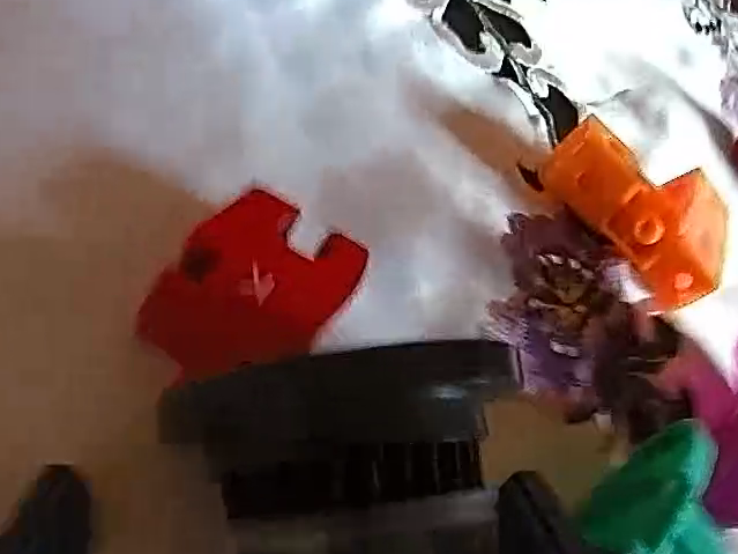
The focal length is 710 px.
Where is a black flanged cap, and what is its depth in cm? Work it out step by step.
Pixel: (363, 428)
Edge pixels: (333, 353), (351, 508)
Size in the image = √((351 − 333)² + (508 − 353)²) = 156 px
Real size ≈ 2.3 cm
Depth = focal length × real size ÷ size in the image = 710 × 2.3 ÷ 156 = 10.5 cm
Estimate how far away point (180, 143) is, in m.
0.157
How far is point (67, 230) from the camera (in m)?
0.138
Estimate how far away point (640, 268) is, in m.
0.180
